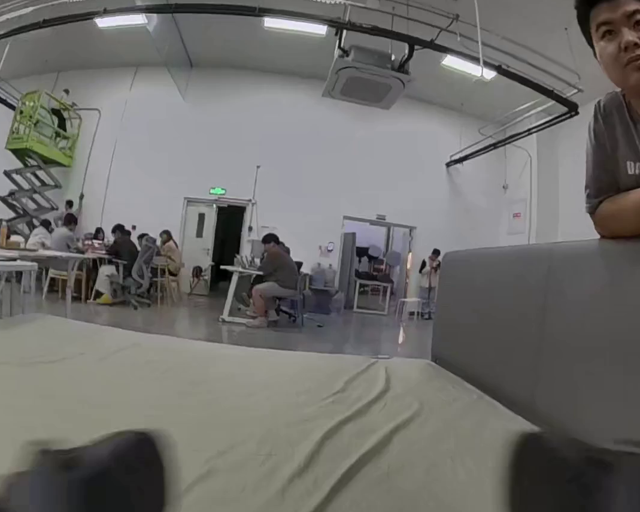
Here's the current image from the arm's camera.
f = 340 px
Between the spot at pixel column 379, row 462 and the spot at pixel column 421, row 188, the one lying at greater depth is the spot at pixel column 421, row 188.
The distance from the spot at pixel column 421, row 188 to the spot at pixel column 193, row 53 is 6.13 m.
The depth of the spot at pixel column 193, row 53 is 6.51 m.
